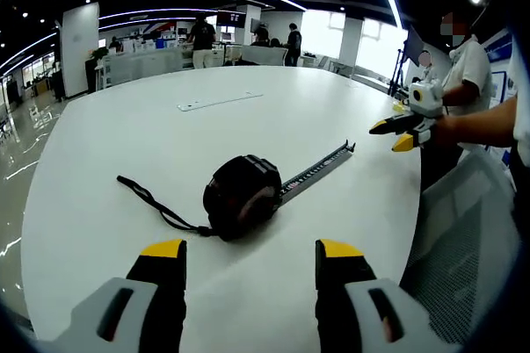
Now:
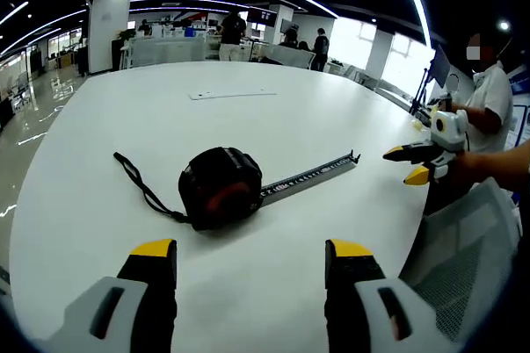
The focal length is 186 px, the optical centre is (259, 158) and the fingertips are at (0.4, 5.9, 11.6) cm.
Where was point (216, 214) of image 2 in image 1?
[245, 222]
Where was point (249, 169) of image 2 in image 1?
[272, 173]
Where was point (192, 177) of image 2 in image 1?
[218, 190]
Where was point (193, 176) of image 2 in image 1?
[219, 188]
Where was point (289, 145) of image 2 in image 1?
[288, 143]
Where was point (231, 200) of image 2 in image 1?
[257, 205]
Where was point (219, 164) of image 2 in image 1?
[244, 173]
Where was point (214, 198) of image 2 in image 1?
[244, 207]
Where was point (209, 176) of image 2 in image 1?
[237, 186]
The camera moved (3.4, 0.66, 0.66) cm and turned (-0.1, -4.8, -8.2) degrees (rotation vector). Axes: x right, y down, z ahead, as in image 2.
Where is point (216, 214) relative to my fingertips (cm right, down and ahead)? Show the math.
Same point in image 1: (245, 222)
Lens distortion: small
Without the rotation = (245, 222) rotated by (0.1, 4.8, 8.2) degrees = (252, 220)
Shift in x = 252 - 216 = 36 px
Pixels from centre = 252 - 259 = -7 px
Depth = (focal length * move right - pixels from centre * move ahead) / shift = (186 * 3.4 - (-7) * 0.66) / 36 = (632.4 - (-4.62)) / 36 = 637.02 / 36 = 17.7 cm
Right of the camera ≈ -4.3 cm
Down from the camera ≈ 5.6 cm
Offset = (right, down, depth) - fingertips = (-4.3, 5.6, 17.7) - (0.4, 5.9, 11.6) = (-4.7, -0.3, 6.1) cm
Is that point where the fingertips would close? no
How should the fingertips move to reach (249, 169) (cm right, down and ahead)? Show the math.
Same point in image 1: (272, 173)
Lens distortion: small
Without the rotation = (272, 173) rotated by (0.1, 4.8, 8.2) degrees = (285, 176)
Shift in x = 285 - 249 = 36 px
Pixels from centre = 285 - 259 = 26 px
Depth = (focal length * move right - pixels from centre * move ahead) / shift = (186 * 3.4 - 26 * 0.66) / 36 = (632.4 - 17.16) / 36 = 615.24 / 36 = 17.1 cm
Right of the camera = (x - centre x) * depth / focal length = (249 - 259) * 17.1 / 186 = -0.9 cm
Down from the camera = (y - centre y) * depth / focal length = (169 - 158) * 17.1 / 186 = 1.0 cm
Offset = (right, down, depth) - fingertips = (-0.9, 1.0, 17.1) - (0.4, 5.9, 11.6) = (-1.3, -4.9, 5.5) cm
Is that point where the fingertips would close? no
